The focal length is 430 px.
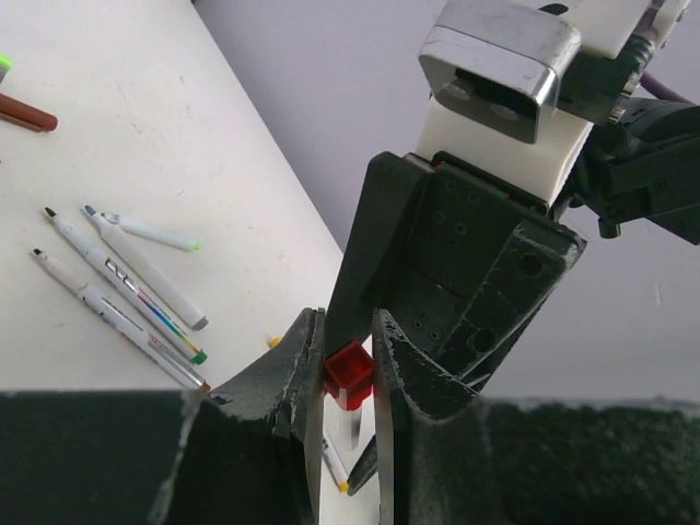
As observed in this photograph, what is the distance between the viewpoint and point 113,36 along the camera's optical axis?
1.373 ft

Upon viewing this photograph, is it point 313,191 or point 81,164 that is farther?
point 313,191

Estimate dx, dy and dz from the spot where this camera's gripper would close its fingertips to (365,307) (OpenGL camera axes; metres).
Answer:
(0.006, 0.001, -0.033)

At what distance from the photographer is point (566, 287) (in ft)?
1.987

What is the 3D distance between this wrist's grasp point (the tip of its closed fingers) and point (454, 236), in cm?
5.5

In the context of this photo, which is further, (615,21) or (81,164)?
(81,164)

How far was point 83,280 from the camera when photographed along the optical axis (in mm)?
247

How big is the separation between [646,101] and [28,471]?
0.934ft

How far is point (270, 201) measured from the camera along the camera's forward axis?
52.7 cm

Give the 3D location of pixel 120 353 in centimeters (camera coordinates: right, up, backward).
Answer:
(-13.6, -5.1, -25.1)

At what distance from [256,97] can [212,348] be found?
0.493m

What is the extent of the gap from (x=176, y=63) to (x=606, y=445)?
581 mm

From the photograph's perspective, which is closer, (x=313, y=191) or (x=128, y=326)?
(x=128, y=326)

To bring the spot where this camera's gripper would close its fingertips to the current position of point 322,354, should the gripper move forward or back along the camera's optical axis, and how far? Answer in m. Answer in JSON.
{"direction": "back", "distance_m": 0.031}

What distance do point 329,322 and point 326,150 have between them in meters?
0.527

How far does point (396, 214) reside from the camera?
0.544 ft

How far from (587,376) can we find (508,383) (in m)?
0.112

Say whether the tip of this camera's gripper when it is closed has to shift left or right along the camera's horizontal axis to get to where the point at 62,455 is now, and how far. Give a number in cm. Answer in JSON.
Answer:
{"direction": "left", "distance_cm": 2.1}

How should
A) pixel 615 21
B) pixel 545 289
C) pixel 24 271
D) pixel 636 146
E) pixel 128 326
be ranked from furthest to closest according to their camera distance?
pixel 128 326 → pixel 24 271 → pixel 636 146 → pixel 545 289 → pixel 615 21

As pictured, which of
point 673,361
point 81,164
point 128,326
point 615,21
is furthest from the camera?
point 673,361

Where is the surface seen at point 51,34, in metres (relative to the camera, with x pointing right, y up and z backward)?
(-0.242, 0.188, -0.343)

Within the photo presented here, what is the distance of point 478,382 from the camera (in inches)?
7.24

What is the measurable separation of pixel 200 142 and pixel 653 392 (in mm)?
676

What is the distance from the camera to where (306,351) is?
10.2 cm

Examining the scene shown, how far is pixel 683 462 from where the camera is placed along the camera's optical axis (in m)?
0.030

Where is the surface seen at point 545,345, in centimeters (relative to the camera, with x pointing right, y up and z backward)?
(28.7, -11.5, -63.0)

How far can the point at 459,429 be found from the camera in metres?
0.039
